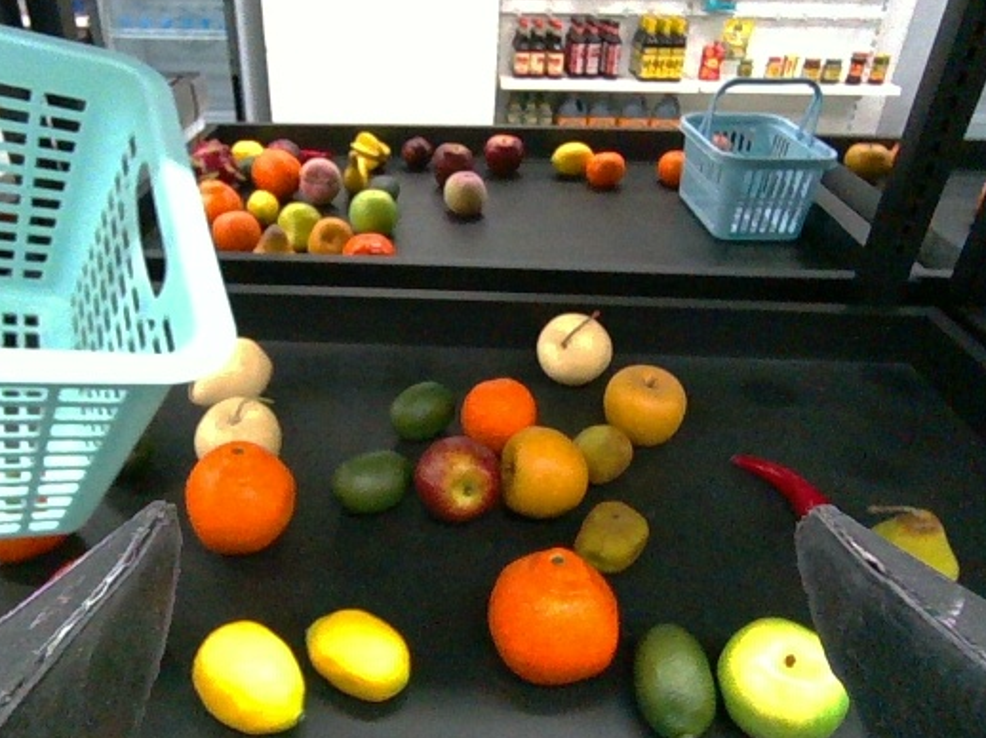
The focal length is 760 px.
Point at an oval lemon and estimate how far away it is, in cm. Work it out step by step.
Pixel: (358, 651)
Endpoints: (313, 623), (406, 686)
Size in pixels = sqrt((406 - 313)^2 + (686 - 623)^2) = 112 px
Actual size: about 8.4 cm
Distance from the camera = focal length * actual size / size in pixels = 760 * 8.4 / 112 = 57.0 cm
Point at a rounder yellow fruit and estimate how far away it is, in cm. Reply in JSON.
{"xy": [248, 674], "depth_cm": 51.5}
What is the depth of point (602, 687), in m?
0.556
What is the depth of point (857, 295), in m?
0.971
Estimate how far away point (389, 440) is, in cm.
80.7
